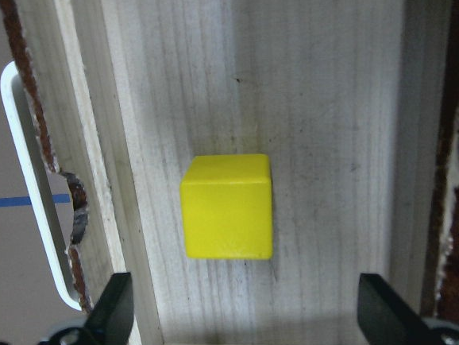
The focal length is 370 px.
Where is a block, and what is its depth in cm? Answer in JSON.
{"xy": [225, 188], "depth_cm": 19.4}
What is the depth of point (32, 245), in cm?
40.5
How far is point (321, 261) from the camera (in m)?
0.26
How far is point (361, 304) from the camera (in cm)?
14.3
